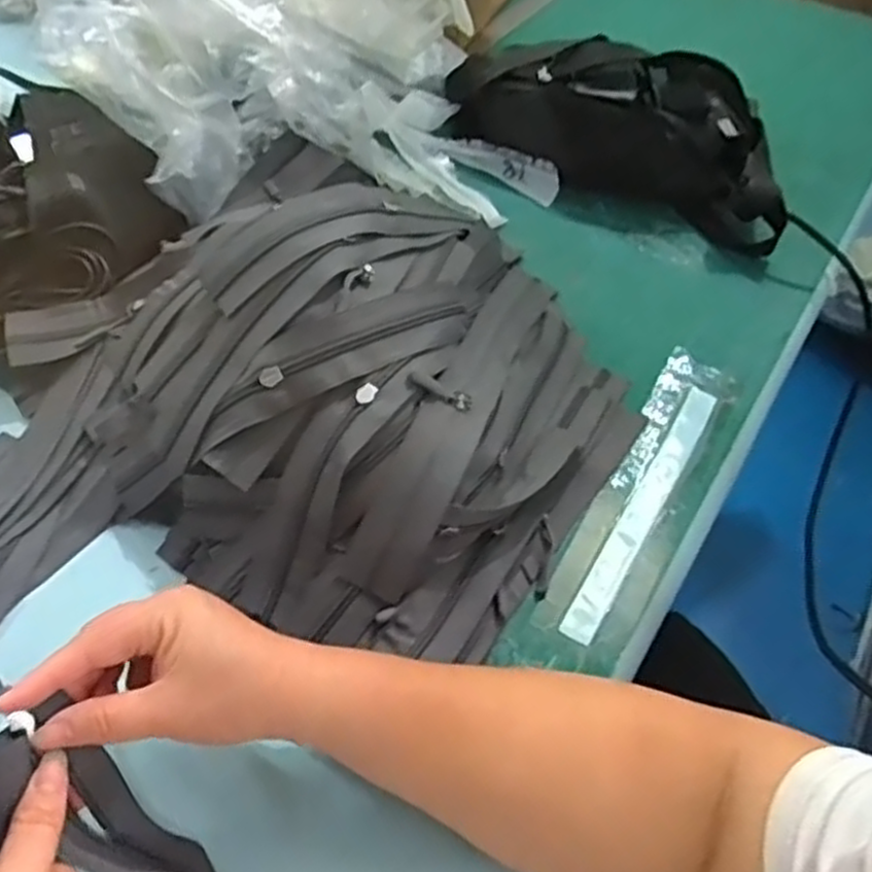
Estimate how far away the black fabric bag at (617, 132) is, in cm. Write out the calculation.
Edge pixels: (445, 80), (788, 214)
Real size ~ 32.9 cm
Apparent size = sqrt((788 - 445)**2 + (214 - 80)**2) = 368 px
Focal length ~ 770 px
Depth = focal length * real size / apparent size = 770 * 32.9 / 368 = 68.8 cm
